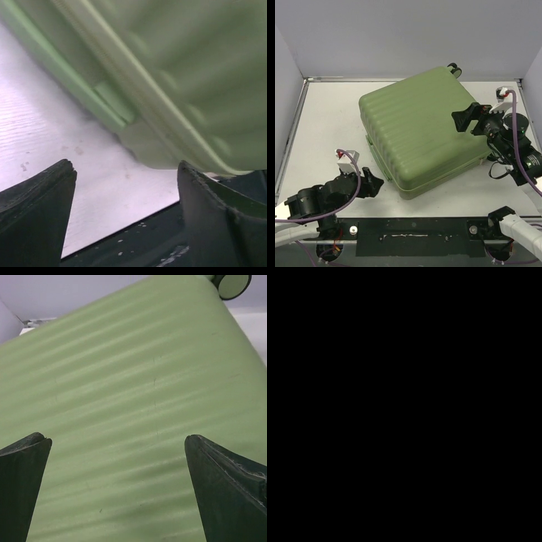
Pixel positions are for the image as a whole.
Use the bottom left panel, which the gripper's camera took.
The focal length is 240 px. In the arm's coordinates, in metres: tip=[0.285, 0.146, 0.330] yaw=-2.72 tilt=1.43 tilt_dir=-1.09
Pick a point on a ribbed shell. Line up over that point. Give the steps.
Ribbed shell: pixel (137, 397)
Where the gripper would land: (152, 474)
Gap right in the image ≈ -0.012 m
Gap up in the image ≈ 0.086 m
Image right, in the arm's axes = (cos(yaw), sin(yaw)) = (cos(-2.72), sin(-2.72)) = (-0.912, -0.409)
Image up, in the arm's axes = (-sin(yaw), cos(yaw)) = (0.409, -0.912)
Move = gap right × image right + gap up × image up = -0.012 × (-0.912, -0.409) + 0.086 × (0.409, -0.912) = (0.046, -0.074) m
New position = tip + move = (0.285, 0.146) + (0.046, -0.074) = (0.331, 0.072) m
Distance to move = √(0.046² + (-0.074)²) = 0.087 m
Lined up to begin with (within 0.02 m)? 0.087 ≥ 0.02, so no
